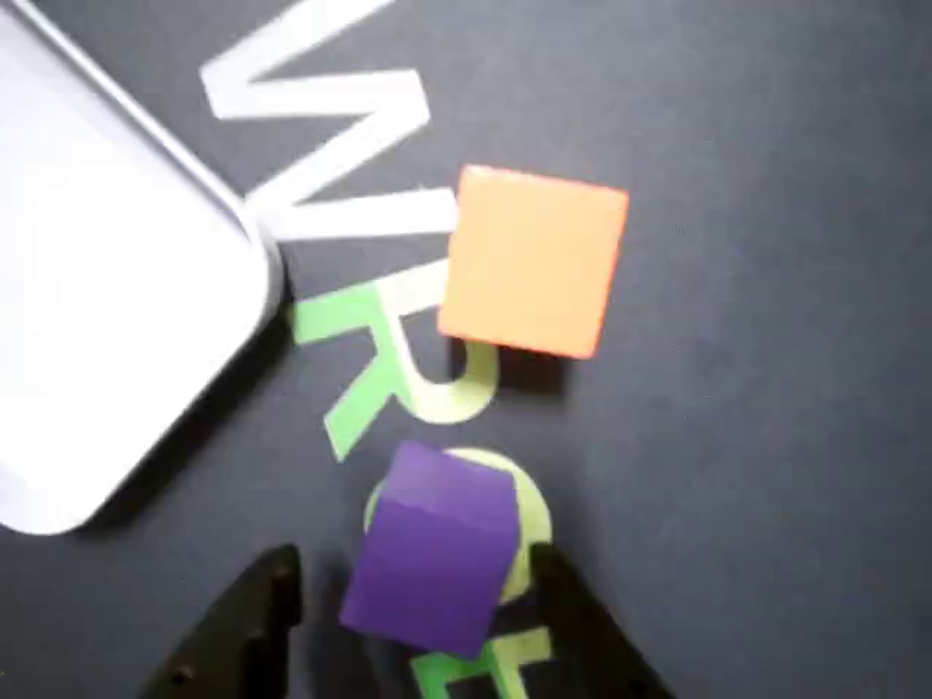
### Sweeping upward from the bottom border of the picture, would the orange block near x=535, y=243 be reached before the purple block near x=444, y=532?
No.

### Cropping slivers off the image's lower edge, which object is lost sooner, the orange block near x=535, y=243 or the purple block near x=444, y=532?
The purple block.

